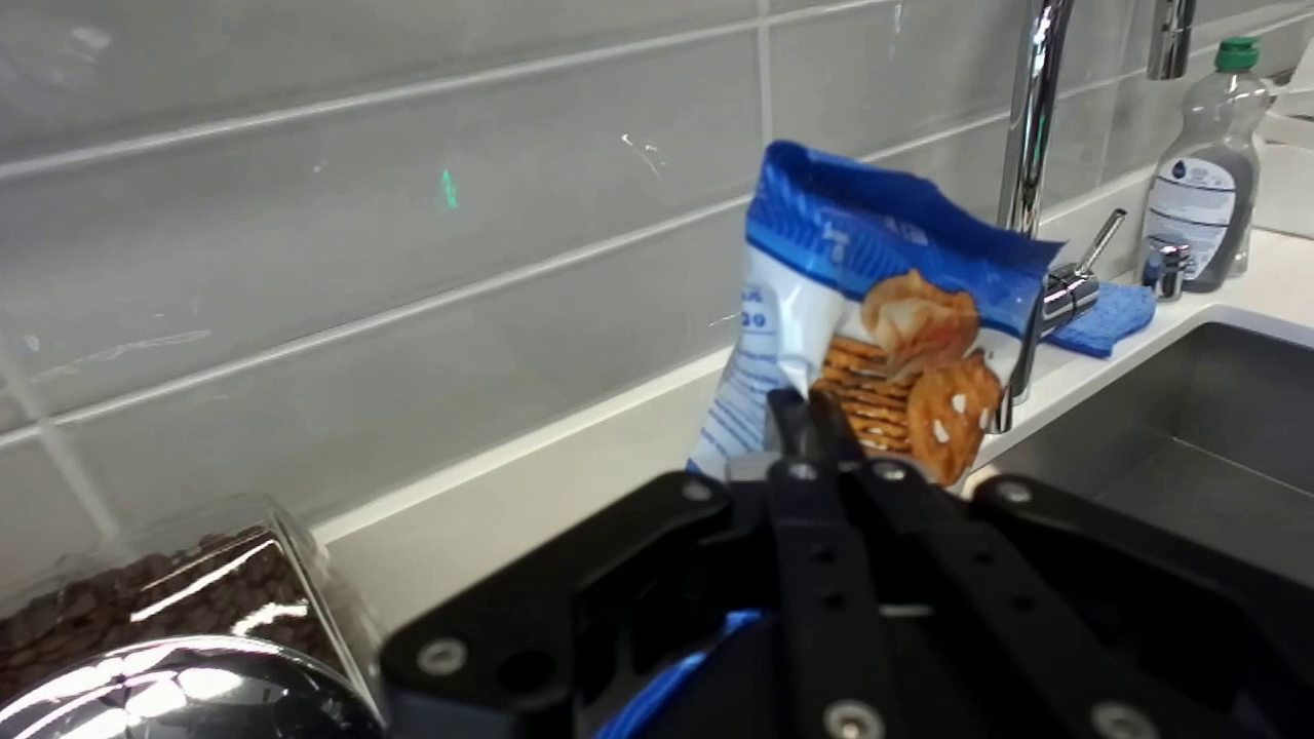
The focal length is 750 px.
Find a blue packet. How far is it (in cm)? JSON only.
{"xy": [891, 288], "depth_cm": 16.7}
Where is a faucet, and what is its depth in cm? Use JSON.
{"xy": [1023, 172], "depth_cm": 57.3}
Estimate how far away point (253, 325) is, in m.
0.363
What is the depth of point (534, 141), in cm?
40.4
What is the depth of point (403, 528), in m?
0.431
